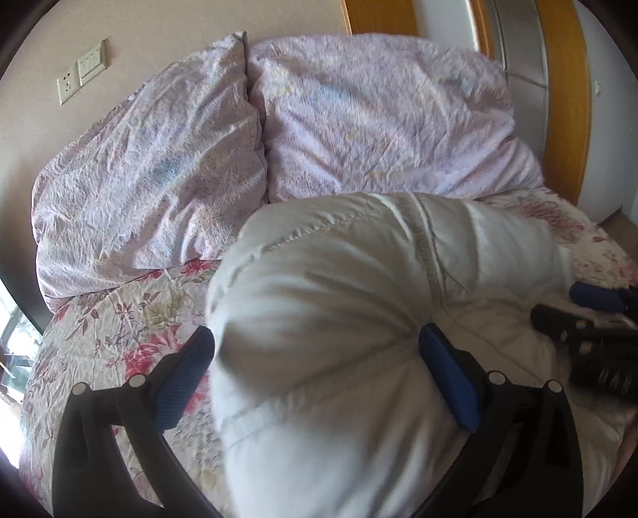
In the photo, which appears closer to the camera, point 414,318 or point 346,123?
point 414,318

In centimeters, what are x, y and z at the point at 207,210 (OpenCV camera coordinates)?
(-14.6, -6.6, 29.7)

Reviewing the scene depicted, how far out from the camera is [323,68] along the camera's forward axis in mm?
288

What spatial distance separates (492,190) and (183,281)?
0.513 metres

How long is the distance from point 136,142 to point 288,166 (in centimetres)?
25.5

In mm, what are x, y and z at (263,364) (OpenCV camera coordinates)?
(-21, 40, 88)

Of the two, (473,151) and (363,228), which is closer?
(363,228)

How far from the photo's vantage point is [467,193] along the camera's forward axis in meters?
0.332

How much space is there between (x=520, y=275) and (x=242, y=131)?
359 millimetres

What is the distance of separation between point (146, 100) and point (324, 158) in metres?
0.315

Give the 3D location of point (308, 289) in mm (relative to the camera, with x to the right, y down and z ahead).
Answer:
(-4, 12, 96)

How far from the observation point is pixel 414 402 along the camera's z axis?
80 millimetres

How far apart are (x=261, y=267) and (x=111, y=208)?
0.381m

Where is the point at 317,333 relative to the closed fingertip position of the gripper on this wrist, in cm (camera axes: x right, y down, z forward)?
(0.0, -0.7, -4.0)

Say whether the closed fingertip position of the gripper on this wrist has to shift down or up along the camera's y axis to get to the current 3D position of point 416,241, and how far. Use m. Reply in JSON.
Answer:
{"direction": "up", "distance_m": 0.044}

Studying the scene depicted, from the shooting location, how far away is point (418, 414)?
0.075 m

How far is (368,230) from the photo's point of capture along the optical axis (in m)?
0.113

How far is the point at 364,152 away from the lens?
1.045 feet

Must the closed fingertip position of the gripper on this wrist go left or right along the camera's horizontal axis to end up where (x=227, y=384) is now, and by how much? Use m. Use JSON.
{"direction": "left", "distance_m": 0.038}

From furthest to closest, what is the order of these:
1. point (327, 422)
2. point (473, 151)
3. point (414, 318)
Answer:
1. point (473, 151)
2. point (414, 318)
3. point (327, 422)

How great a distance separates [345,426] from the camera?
2.92 inches

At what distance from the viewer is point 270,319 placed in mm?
94

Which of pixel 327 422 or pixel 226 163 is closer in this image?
pixel 327 422

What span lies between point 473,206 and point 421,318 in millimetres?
83

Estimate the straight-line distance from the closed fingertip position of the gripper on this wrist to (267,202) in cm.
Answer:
25.8

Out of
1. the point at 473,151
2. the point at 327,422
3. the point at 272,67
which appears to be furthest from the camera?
the point at 473,151

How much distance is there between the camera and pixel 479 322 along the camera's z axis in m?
0.111
